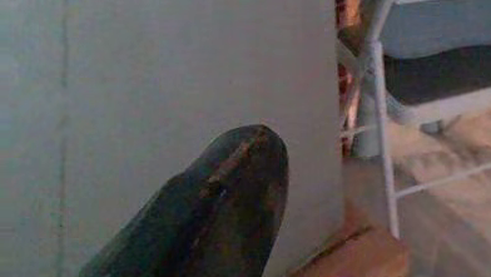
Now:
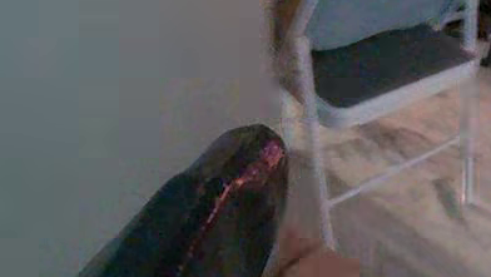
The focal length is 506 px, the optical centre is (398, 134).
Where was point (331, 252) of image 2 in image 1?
[392, 238]
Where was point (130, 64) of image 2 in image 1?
[218, 34]
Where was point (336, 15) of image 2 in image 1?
[411, 26]
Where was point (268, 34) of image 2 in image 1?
[334, 28]
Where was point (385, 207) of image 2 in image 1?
[457, 213]
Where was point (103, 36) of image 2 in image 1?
[200, 11]
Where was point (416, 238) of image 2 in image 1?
[482, 244]
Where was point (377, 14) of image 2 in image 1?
[452, 28]
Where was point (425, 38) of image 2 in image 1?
out of view
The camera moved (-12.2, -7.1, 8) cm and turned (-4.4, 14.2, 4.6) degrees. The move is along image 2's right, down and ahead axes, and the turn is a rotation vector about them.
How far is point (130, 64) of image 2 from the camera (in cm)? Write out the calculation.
In image 1: (218, 34)
Lens distortion: small
With the camera's turn undone = (218, 34) rotated by (4.4, -14.2, -4.6) degrees = (43, -1)
Parallax in x = 43 - 130 = -87 px
Pixels from centre = 43 - 398 = -355 px
Depth = (focal length * move right - pixels from centre * move ahead) / parallax = (506 * (-12.2) - (-355) * 8) / (-87) = (-6173.2 - (-2840)) / (-87) = -3333.2 / (-87) = 38.3 cm
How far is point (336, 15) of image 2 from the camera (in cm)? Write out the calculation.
In image 1: (411, 26)
Lens distortion: small
With the camera's turn undone = (411, 26) rotated by (4.4, -14.2, -4.6) degrees = (272, -15)
Parallax in x = 272 - 336 = -64 px
Pixels from centre = 272 - 398 = -126 px
Depth = (focal length * move right - pixels from centre * move ahead) / parallax = (506 * (-12.2) - (-126) * 8) / (-64) = (-6173.2 - (-1008)) / (-64) = -5165.2 / (-64) = 80.7 cm
